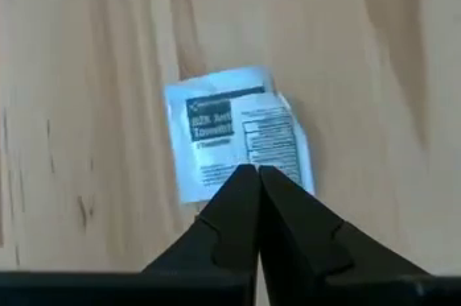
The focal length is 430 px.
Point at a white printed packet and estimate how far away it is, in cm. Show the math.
Position in the image: (234, 125)
Endpoints: (172, 145), (301, 127)
Span in pixels = sqrt((301 - 172)^2 + (145 - 127)^2) = 130 px
Physical span ≈ 5.8 cm
Distance = focal length * physical span / span in pixels = 430 * 5.8 / 130 = 19.2 cm
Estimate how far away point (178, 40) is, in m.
0.20
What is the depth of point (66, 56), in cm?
20.4
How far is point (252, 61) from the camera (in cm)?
20.0
